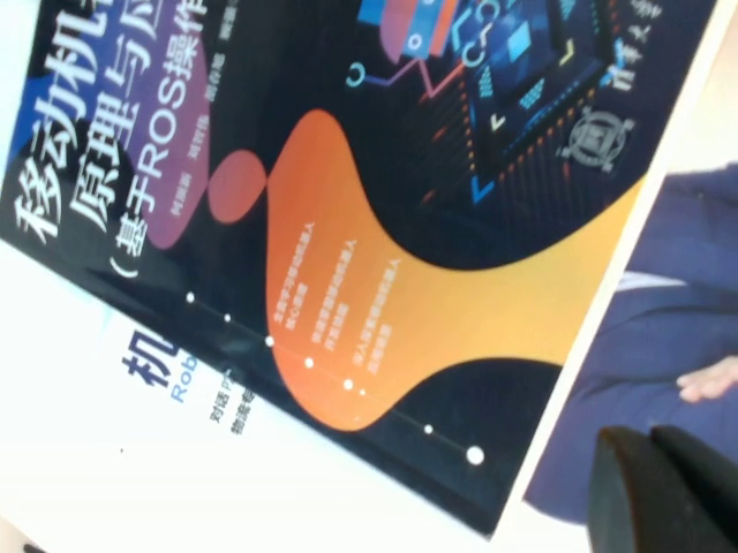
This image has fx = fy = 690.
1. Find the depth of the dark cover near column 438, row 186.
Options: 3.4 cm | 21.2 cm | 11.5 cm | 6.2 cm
21.2 cm
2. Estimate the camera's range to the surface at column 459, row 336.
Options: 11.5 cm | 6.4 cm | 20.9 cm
20.9 cm
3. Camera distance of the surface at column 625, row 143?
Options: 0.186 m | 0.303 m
0.186 m
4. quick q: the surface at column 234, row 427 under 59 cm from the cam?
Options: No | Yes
Yes
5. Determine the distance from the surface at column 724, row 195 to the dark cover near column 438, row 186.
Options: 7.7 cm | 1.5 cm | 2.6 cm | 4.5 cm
7.7 cm
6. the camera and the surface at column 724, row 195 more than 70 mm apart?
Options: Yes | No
Yes
